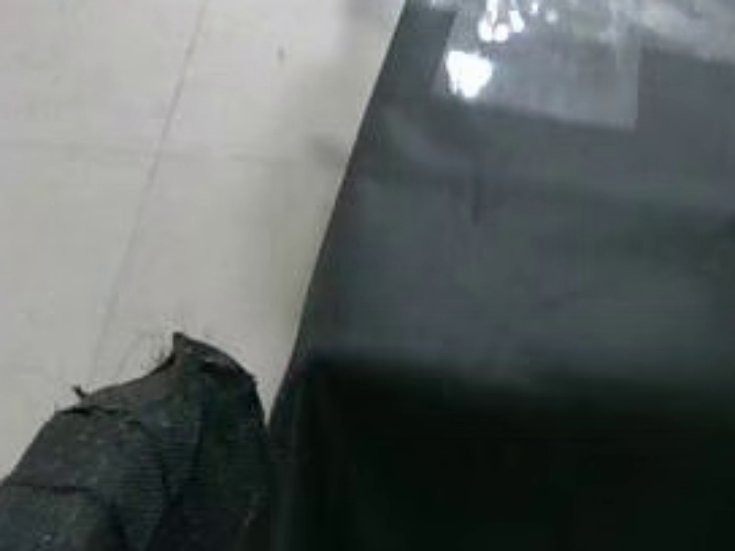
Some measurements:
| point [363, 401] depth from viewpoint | 8.7 in. |
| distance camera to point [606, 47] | 12.4 in. |
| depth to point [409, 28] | 12.5 in. |
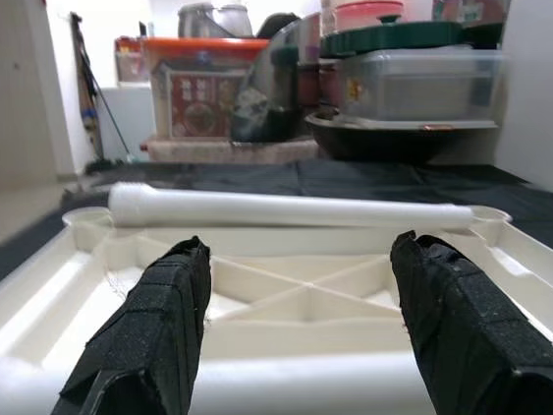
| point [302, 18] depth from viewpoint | 47.5 in. |
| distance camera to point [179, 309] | 3.0 in. |
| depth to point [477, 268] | 3.2 in. |
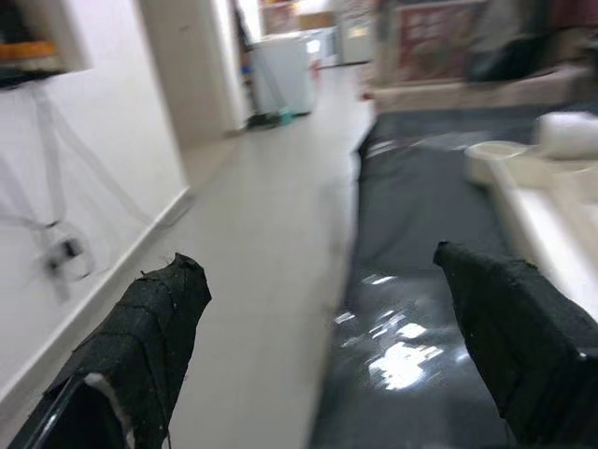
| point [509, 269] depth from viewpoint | 3.1 in. |
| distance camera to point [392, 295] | 12.3 in. |
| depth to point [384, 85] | 42.8 in. |
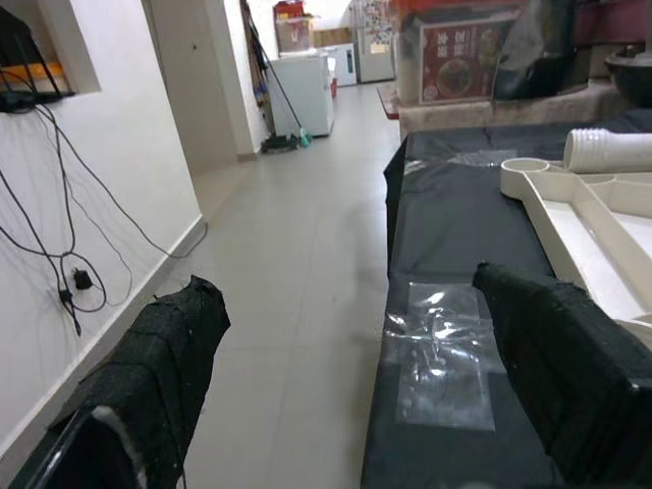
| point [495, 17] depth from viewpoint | 40.1 in. |
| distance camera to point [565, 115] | 42.1 in. |
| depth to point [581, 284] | 12.2 in. |
